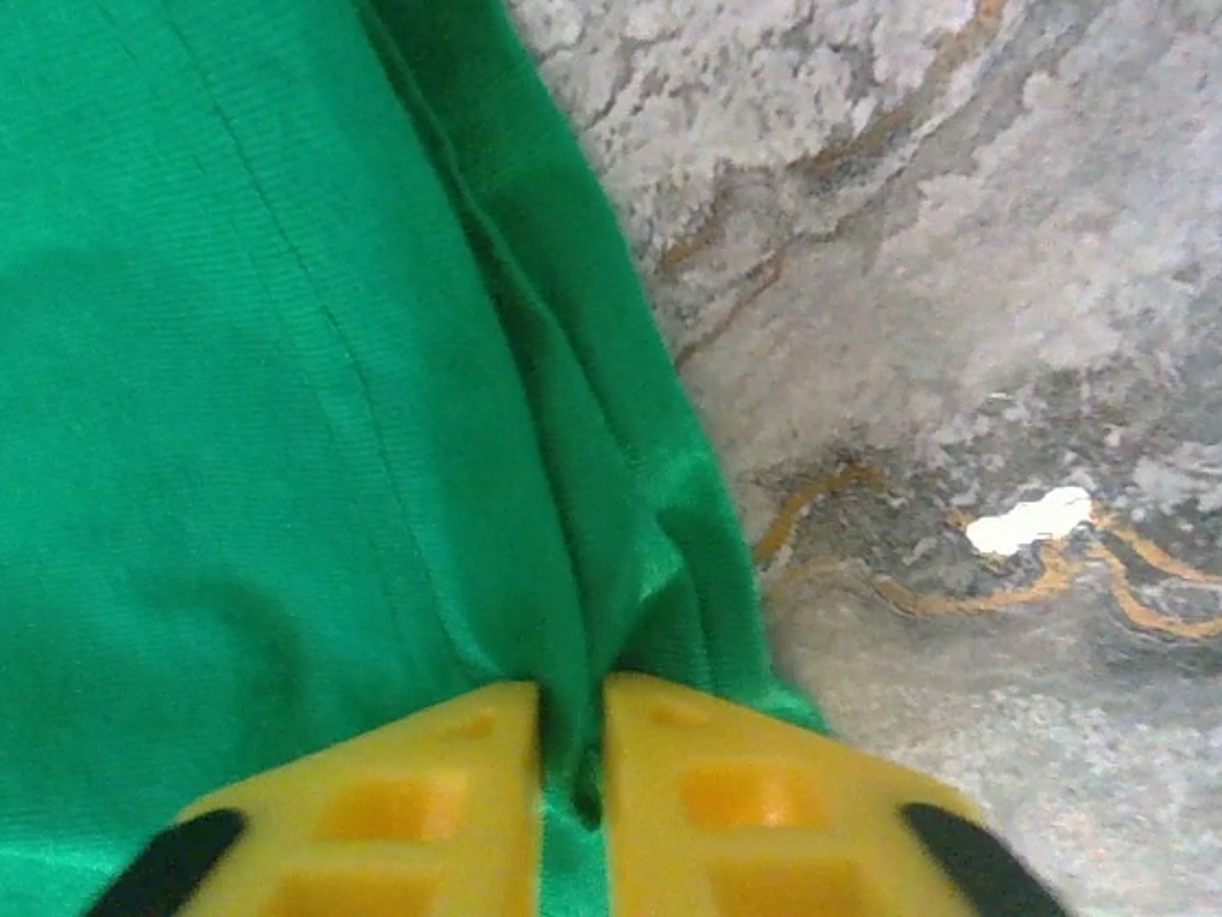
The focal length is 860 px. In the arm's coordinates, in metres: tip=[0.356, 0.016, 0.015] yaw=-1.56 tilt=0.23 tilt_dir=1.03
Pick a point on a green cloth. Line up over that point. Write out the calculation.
Green cloth: pixel (282, 431)
Going straight down, the gripper lands at: (573, 716)
Offset right in the picture ≈ -0.029 m
Offset up in the picture ≈ 0.033 m
Picture right, in the arm's axes = (cos(yaw), sin(yaw)) = (cos(-1.56), sin(-1.56)) = (0.011, -1.000)
Picture up, in the arm's axes = (-sin(yaw), cos(yaw)) = (1.000, 0.011)
Move = offset right × picture right + offset up × picture up = -0.029 × (0.011, -1.000) + 0.033 × (1.000, 0.011) = (0.033, 0.029) m
New position = tip + move = (0.356, 0.016) + (0.033, 0.029) = (0.389, 0.045) m
Distance to move = √(0.033² + 0.029²) = 0.044 m
Lined up to begin with (within 0.02 m)? 0.044 ≥ 0.02, so no
